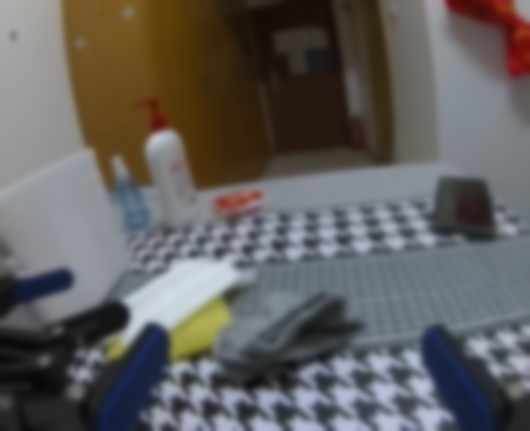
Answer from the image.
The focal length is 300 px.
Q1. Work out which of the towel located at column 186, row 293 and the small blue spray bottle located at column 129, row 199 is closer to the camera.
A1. towel

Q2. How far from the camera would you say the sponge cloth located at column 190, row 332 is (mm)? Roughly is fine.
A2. 218

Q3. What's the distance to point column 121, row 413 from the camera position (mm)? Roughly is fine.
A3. 66

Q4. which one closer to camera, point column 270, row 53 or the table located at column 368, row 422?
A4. table located at column 368, row 422

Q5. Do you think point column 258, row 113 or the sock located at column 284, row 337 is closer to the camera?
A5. sock located at column 284, row 337

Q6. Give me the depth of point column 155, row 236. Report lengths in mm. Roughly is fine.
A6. 444

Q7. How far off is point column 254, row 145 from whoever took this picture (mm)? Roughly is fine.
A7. 3133

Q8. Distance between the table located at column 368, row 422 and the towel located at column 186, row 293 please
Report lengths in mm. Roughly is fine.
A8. 173

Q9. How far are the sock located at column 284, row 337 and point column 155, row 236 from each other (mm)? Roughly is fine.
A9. 332

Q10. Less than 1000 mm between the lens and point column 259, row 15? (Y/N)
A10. N

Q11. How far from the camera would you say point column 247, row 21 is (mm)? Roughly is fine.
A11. 3210

